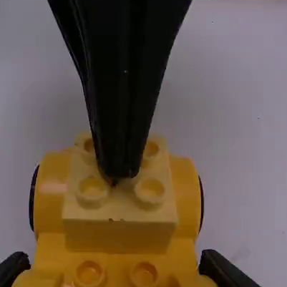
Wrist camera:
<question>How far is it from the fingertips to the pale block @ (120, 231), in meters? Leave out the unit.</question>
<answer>0.026</answer>
